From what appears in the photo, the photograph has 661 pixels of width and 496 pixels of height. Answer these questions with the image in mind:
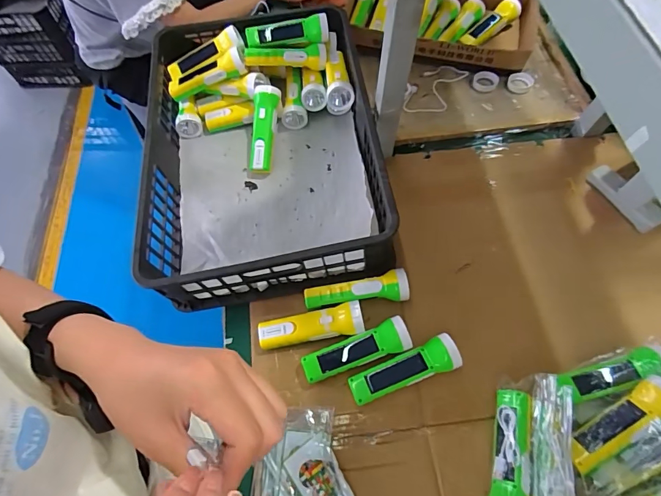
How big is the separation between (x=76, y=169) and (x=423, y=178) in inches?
70.30

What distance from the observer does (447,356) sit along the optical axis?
1.930ft

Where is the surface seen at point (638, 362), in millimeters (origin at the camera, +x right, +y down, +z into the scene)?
(443, 166, 580)

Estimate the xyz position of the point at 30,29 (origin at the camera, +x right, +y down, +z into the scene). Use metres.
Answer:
(-1.404, -1.023, 1.825)

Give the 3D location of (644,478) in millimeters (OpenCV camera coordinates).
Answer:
(406, 299, 520)

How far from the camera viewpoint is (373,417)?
59.0 cm

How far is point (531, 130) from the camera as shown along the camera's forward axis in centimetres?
82.9

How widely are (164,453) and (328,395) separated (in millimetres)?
404

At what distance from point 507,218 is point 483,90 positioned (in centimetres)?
33.1

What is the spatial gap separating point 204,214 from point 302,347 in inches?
12.82

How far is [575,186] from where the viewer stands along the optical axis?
75.8 cm

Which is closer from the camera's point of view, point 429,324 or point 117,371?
point 117,371

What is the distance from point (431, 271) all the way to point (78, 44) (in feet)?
3.84

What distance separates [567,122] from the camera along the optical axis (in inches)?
32.55

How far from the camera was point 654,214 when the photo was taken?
0.70 m

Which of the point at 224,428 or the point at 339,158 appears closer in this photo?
the point at 224,428

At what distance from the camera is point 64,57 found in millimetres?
1972

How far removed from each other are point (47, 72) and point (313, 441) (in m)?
2.34

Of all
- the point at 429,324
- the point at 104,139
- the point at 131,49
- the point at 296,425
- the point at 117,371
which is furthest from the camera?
the point at 104,139

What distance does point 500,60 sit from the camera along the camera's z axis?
0.87 meters

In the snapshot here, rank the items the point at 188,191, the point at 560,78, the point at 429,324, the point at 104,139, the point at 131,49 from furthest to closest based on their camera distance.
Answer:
the point at 104,139 > the point at 131,49 > the point at 560,78 > the point at 188,191 > the point at 429,324

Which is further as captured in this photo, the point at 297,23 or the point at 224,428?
the point at 297,23

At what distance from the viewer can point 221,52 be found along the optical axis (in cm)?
81.7
